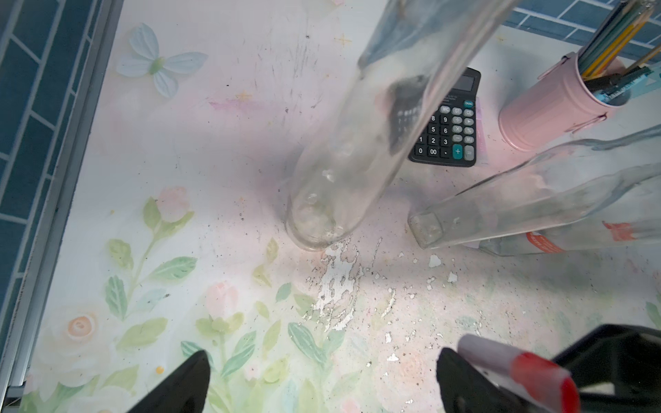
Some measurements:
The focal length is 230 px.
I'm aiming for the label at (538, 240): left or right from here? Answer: right
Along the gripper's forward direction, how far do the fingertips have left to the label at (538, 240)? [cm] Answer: 17cm
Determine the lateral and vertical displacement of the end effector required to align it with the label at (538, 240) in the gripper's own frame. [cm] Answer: right by 26cm, down by 5cm
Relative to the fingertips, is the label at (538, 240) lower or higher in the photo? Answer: higher
